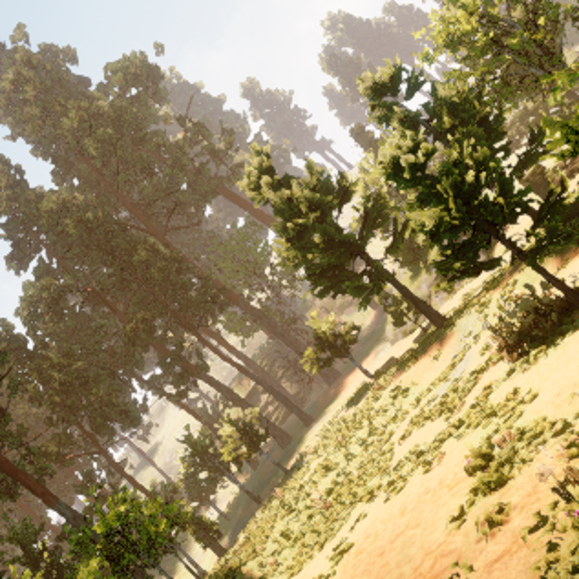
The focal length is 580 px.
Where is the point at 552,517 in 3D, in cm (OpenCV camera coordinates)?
(353, 320, 855)

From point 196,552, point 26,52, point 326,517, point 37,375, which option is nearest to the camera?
point 326,517

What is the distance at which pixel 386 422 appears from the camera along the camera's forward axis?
22656 millimetres

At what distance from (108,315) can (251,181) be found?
2881cm

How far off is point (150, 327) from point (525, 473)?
3671 cm

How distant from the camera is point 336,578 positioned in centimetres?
1360

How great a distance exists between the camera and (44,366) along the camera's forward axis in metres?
40.3

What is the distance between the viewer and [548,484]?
372 inches

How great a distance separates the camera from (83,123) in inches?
2065

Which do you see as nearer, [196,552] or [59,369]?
[59,369]

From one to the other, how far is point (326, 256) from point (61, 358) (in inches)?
1005

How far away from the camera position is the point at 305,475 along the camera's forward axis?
2535cm

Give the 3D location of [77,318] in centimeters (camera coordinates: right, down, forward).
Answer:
(-1870, 262, 4884)

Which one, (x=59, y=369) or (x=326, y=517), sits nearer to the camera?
(x=326, y=517)

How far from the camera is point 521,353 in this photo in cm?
1597

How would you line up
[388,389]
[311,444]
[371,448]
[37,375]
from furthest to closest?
[37,375], [311,444], [388,389], [371,448]

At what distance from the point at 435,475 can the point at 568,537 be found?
6.19 m

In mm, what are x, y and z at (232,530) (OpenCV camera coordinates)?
(-4429, 18474, 42970)

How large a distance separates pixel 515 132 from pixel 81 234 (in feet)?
138

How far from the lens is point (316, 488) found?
22.3 meters

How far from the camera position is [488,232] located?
1613 centimetres

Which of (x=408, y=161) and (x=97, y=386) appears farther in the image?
(x=97, y=386)

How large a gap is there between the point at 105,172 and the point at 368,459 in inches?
1638
